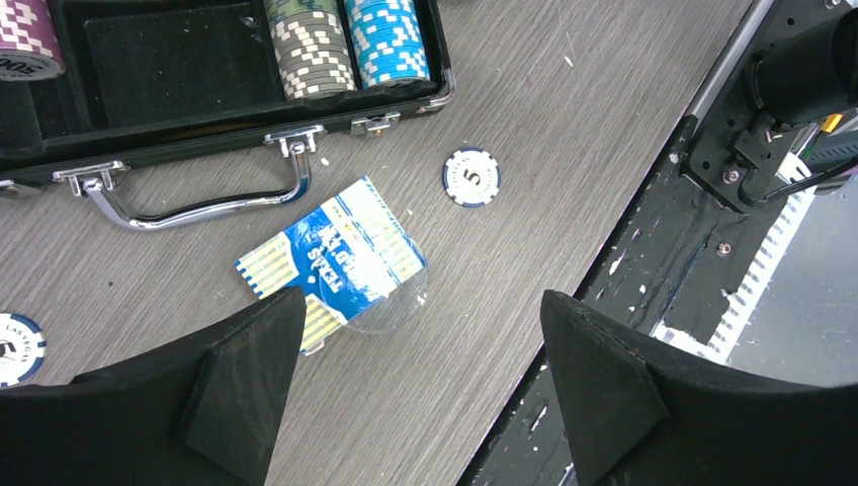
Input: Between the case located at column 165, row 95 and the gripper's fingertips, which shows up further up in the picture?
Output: the case located at column 165, row 95
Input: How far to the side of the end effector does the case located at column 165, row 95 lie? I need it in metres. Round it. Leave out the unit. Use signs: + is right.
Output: -0.15
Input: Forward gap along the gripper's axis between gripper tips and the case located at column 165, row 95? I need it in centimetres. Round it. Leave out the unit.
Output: 15
